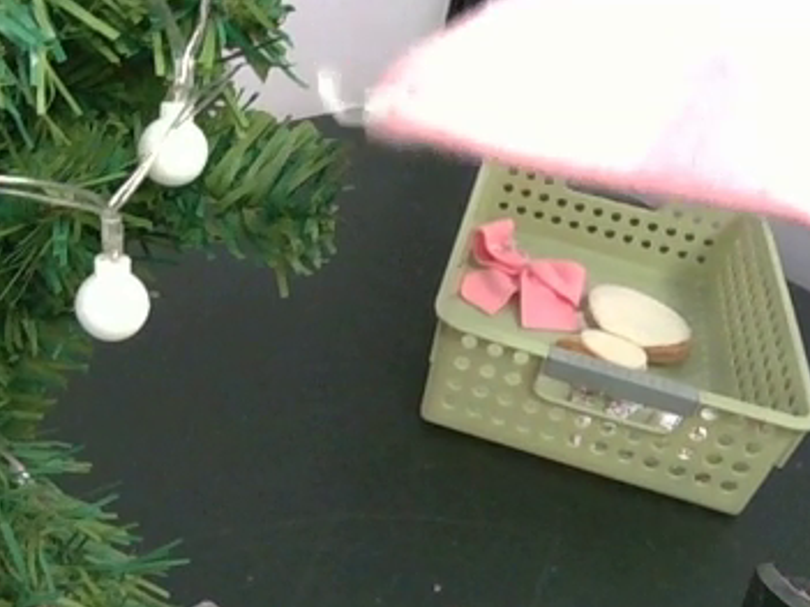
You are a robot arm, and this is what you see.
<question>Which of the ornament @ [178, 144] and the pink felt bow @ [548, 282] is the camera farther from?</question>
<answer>pink felt bow</answer>
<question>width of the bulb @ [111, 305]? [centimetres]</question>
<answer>1.5</answer>
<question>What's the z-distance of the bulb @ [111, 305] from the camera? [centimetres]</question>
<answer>19.1</answer>
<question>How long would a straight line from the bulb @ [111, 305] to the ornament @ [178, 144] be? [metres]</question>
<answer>0.038</answer>
